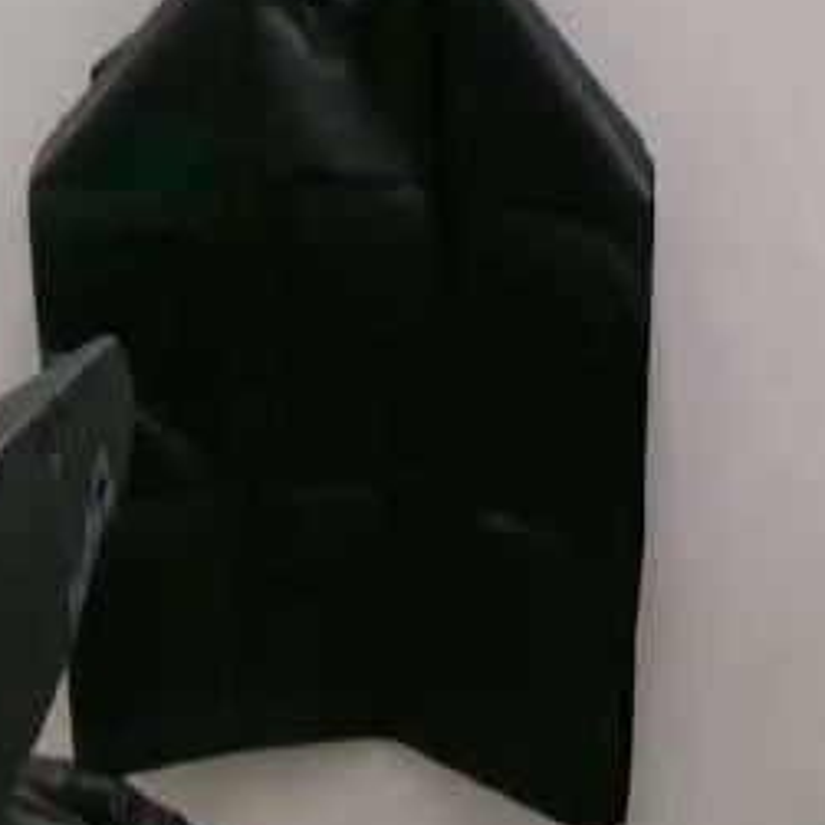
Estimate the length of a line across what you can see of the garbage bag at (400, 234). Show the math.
Actual size ~ 28.9 cm
Edge pixels: (29, 221), (653, 243)
Size in pixels = sqrt((653 - 29)**2 + (243 - 221)**2) = 624 px
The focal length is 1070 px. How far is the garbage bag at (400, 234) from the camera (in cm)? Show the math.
Depth = focal length * actual size / size in pixels = 1070 * 28.9 / 624 = 49.6 cm
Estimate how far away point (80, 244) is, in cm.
50.2
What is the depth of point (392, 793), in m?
0.599
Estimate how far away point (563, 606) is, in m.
0.516
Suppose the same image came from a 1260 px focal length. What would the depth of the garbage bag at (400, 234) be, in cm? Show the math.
Depth = focal length * actual size / size in pixels = 1260 * 28.9 / 624 = 58.4 cm
